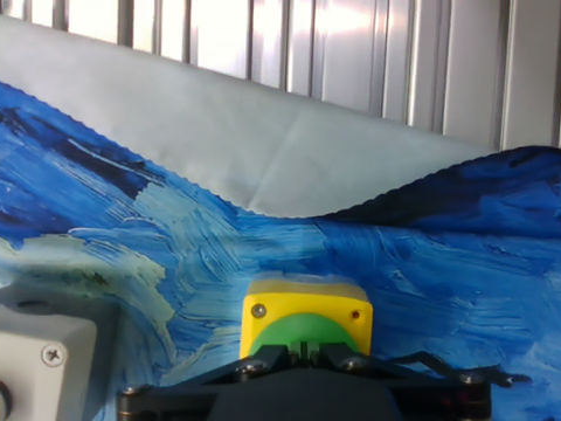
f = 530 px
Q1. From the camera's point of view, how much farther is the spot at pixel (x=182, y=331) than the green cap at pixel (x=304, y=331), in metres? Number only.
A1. 0.102

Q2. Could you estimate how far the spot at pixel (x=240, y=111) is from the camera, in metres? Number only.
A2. 0.328

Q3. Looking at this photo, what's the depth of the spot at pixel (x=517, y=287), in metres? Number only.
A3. 0.343

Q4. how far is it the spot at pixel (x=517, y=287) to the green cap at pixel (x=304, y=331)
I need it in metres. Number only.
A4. 0.175

